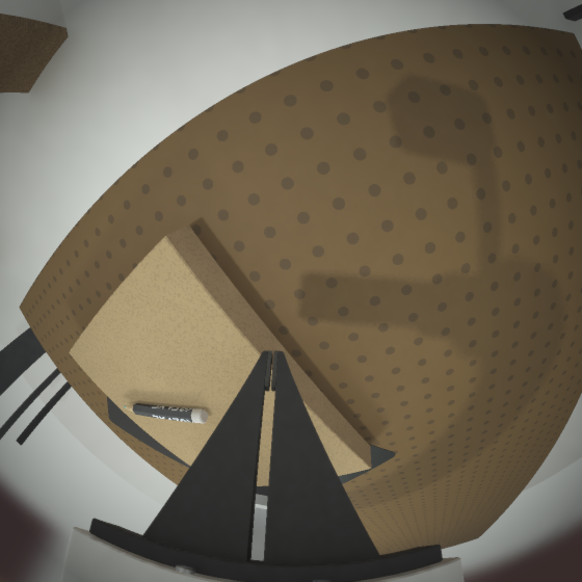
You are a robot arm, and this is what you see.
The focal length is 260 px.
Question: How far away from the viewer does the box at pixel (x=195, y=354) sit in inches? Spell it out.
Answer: six inches

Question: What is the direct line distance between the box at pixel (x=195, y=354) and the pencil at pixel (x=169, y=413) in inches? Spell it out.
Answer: three inches

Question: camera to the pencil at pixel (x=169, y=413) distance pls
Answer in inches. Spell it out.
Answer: seven inches

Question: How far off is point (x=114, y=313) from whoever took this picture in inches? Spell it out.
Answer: six inches

